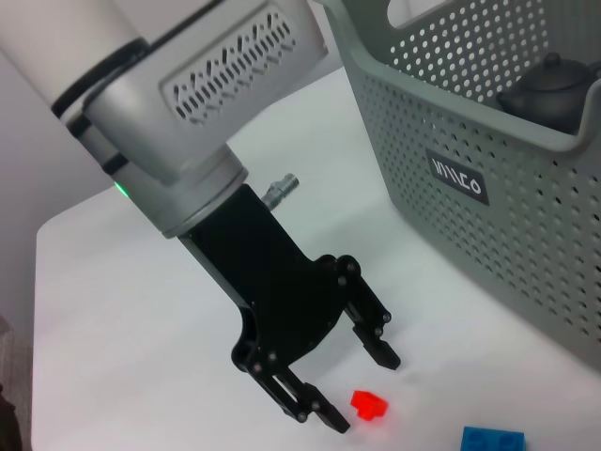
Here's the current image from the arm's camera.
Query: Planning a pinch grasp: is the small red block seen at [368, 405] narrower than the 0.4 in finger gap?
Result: nope
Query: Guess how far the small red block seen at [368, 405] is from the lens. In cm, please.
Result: approximately 34.7 cm
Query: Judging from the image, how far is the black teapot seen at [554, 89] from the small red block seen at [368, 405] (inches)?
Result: approximately 11.8 in
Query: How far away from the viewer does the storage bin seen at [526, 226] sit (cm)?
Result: approximately 28.9 cm
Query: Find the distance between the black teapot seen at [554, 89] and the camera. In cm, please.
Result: approximately 46.8 cm
